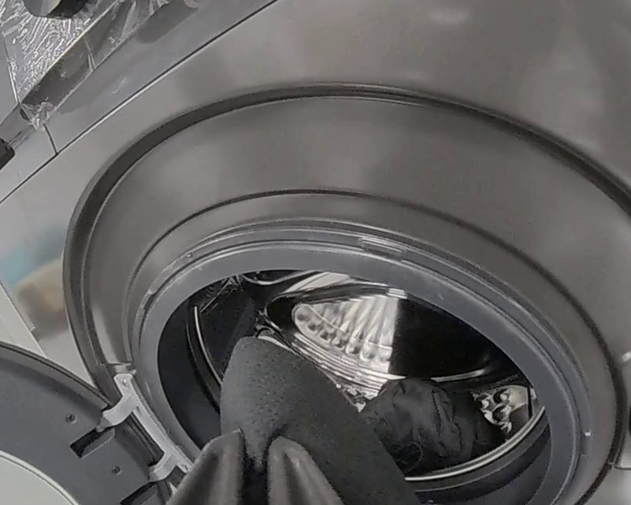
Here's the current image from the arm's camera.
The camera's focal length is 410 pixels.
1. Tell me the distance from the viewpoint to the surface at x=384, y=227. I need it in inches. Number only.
7.5
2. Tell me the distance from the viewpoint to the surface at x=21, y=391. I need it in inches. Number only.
10.7
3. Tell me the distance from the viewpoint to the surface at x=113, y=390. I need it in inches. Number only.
13.8
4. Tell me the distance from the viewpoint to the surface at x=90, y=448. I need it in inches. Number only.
12.1
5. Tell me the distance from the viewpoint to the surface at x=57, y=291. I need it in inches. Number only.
11.9
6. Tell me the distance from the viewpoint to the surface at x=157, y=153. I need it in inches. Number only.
8.0
